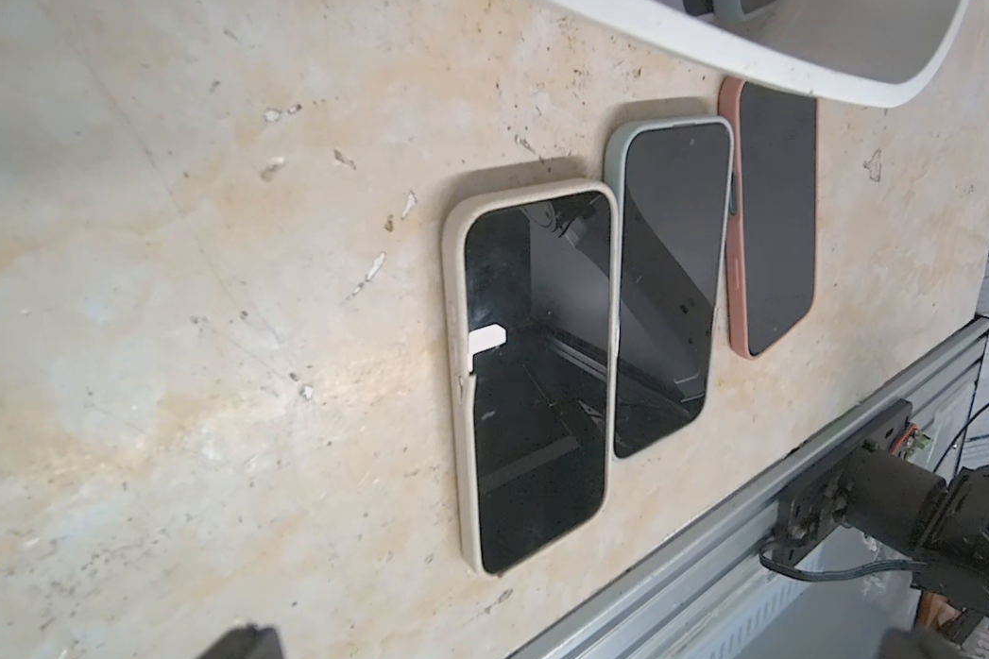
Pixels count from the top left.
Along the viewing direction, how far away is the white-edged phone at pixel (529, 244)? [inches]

That's 9.1 inches.

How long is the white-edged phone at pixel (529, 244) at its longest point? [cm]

I make the white-edged phone at pixel (529, 244) about 14.7 centimetres.

